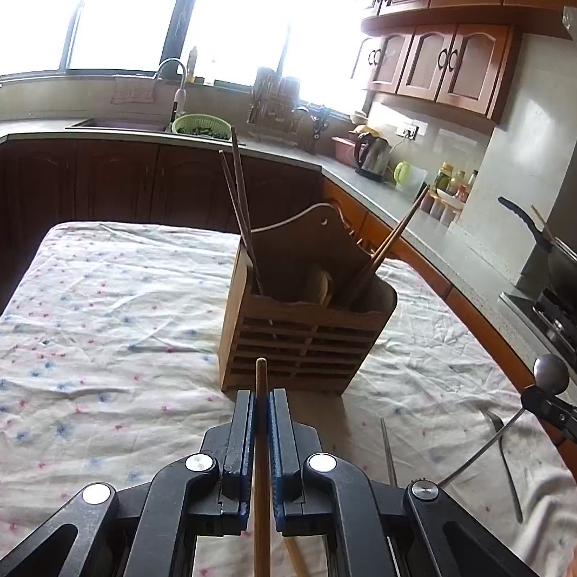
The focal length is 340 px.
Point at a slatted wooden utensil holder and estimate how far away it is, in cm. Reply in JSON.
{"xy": [314, 347], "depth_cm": 31.4}
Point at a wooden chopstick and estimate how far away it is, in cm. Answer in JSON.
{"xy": [299, 563], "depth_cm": 20.5}
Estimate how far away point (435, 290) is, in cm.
77.1
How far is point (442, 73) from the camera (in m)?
0.93
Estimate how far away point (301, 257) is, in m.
0.32
